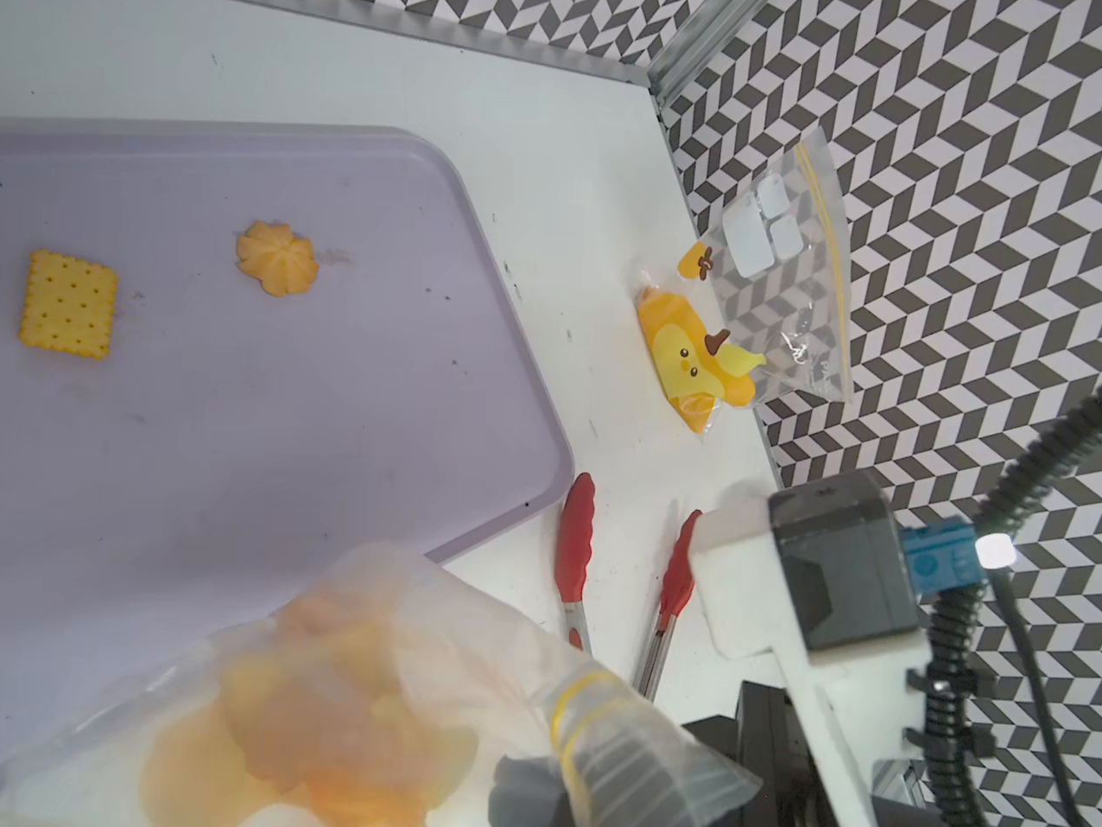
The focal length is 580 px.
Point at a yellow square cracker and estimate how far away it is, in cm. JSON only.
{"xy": [73, 286], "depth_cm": 30.6}
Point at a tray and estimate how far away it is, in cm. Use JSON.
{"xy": [154, 484], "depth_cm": 31.5}
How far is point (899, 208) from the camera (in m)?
0.556
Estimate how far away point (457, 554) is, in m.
0.409
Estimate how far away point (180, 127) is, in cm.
35.7
